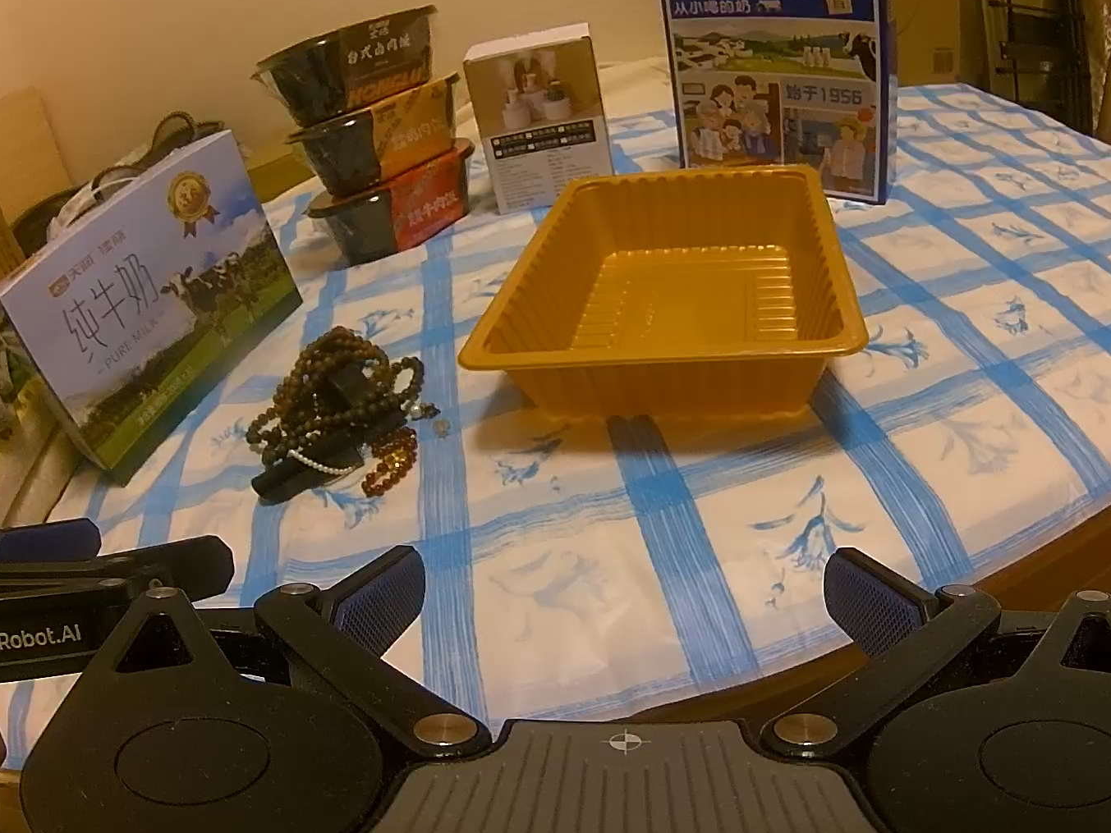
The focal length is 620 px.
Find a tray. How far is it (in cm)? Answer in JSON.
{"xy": [673, 290], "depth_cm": 46.5}
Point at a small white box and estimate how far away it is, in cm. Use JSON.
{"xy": [536, 94], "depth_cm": 56.7}
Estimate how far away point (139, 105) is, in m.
0.974
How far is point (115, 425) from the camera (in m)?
0.383
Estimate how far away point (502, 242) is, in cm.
58.7
